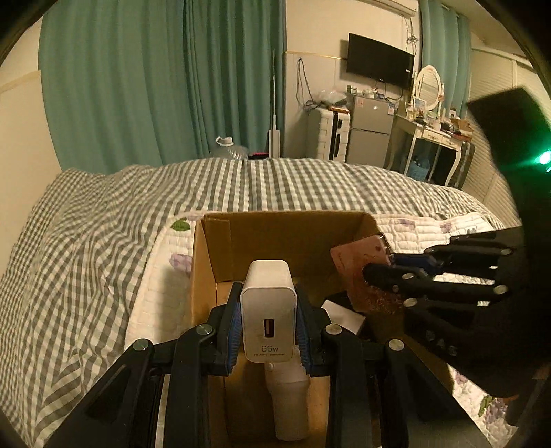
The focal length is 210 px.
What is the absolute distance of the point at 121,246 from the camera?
9.90 inches

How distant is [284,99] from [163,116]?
1087mm

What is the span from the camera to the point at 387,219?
310mm

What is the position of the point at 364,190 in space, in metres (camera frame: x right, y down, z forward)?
(0.191, -0.090, 0.376)

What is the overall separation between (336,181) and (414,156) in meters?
2.057

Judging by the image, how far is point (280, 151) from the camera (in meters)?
2.035

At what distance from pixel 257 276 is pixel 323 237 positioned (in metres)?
0.139

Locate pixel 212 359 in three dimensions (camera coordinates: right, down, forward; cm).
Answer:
(-1.8, 4.2, 6.2)

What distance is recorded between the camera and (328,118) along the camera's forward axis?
4.582 feet

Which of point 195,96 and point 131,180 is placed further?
point 195,96

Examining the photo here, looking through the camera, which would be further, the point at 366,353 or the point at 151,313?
the point at 151,313

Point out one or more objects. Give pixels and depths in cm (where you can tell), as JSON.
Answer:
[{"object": "open cardboard box", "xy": [206, 262]}, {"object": "fridge", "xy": [371, 134], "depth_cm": 149.2}, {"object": "grey checked cover", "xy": [103, 221], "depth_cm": 29.6}, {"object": "pink notebook", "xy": [361, 266]}]

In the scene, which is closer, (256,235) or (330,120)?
(256,235)

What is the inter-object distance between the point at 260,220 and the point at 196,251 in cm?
7.0

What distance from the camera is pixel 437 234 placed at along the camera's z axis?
31.5 centimetres

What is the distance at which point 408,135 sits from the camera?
1504 mm

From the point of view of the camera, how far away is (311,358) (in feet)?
0.214

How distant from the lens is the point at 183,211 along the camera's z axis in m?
0.316
